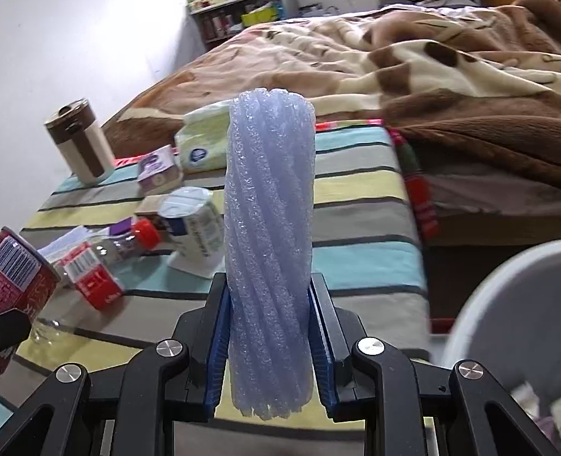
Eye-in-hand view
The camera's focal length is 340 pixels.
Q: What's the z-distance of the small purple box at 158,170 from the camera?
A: 37.9 centimetres
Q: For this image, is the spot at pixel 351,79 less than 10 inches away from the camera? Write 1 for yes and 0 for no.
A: 0
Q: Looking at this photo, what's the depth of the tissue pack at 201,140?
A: 41.2 centimetres
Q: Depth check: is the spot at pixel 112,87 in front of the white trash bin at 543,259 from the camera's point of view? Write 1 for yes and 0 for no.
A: 0
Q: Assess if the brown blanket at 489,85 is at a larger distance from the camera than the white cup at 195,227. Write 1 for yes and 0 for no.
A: 1
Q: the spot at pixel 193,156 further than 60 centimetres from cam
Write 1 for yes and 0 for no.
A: 0
